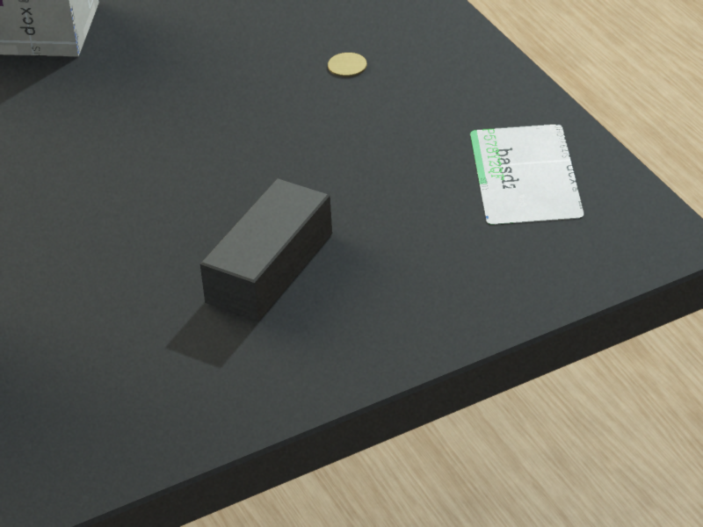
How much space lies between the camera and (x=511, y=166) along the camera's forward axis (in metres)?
1.062

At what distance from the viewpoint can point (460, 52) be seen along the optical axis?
1151 mm

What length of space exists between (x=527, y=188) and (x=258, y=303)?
180 millimetres

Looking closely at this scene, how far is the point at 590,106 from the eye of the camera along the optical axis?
93.76 inches

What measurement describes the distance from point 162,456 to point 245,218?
0.152 meters

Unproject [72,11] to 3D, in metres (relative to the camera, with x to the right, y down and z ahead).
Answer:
(-0.173, -0.156, 1.145)

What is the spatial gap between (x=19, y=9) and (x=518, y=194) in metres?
0.338

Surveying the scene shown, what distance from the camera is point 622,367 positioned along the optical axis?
202.1cm

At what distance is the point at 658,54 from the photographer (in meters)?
2.463

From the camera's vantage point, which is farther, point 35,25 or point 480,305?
point 35,25

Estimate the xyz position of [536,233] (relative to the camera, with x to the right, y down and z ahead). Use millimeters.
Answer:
(102, -17, 1018)

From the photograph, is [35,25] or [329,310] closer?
[329,310]

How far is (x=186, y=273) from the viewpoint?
1005 mm

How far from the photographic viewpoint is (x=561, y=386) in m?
2.003

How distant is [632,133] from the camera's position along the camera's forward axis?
2.336 metres

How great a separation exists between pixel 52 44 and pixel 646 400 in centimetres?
100.5

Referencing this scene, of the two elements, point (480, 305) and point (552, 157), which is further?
point (552, 157)
